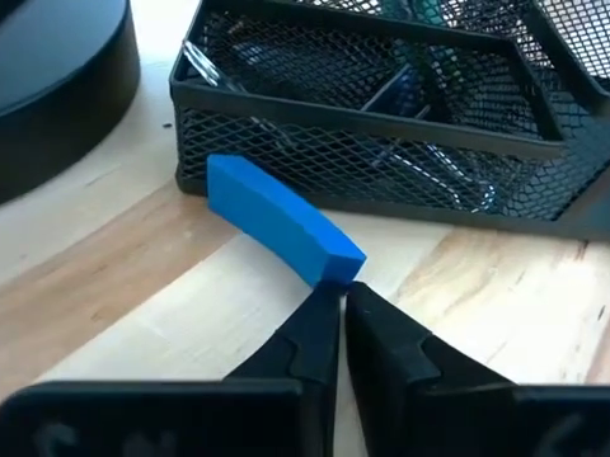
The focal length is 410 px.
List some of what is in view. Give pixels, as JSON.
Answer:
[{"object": "blue block", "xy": [282, 234]}]

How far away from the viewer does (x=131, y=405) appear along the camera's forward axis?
3.4 centimetres

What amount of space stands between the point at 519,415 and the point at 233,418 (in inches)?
0.96

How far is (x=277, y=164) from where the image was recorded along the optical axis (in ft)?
0.36

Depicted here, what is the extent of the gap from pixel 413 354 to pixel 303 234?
0.04 metres

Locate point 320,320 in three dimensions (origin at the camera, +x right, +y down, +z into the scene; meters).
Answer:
(0.003, 0.018, 0.081)

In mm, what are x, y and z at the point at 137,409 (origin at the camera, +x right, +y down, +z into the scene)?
(-14, 15, 34)

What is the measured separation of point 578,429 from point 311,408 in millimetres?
23

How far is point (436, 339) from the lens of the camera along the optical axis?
0.237ft

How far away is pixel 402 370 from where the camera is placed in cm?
6.2

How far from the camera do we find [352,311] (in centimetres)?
8.9

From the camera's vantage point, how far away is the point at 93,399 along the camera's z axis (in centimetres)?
3.4

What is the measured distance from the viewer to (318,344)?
0.232 ft

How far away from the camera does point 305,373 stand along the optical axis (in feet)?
0.20
